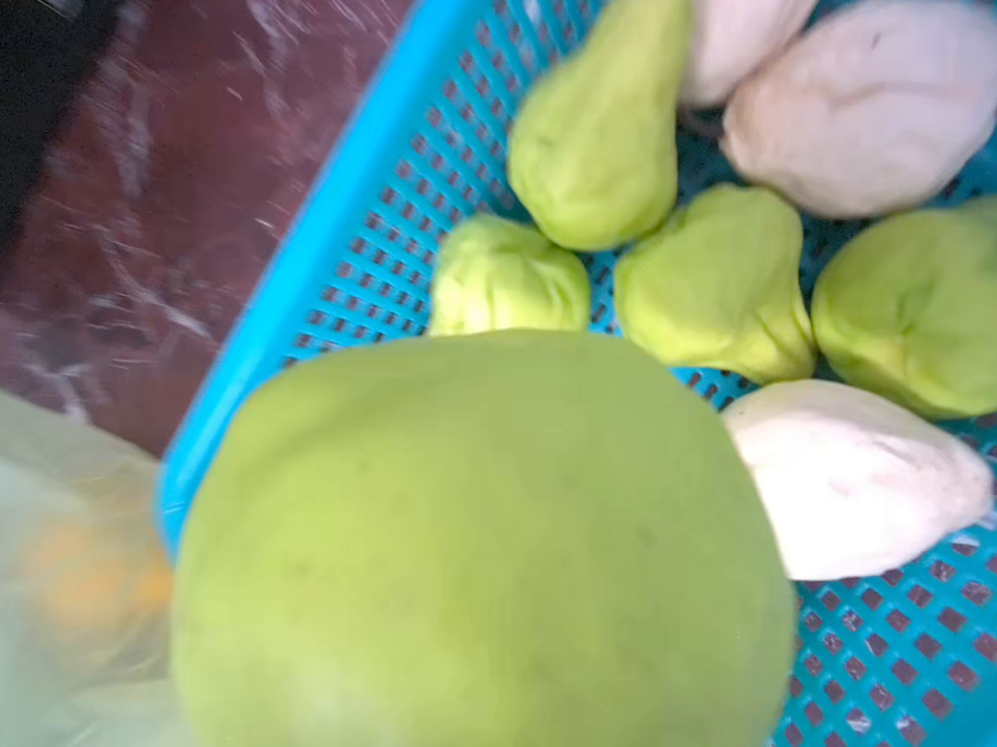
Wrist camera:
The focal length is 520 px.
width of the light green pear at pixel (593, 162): 6 cm
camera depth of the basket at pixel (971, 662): 16 cm
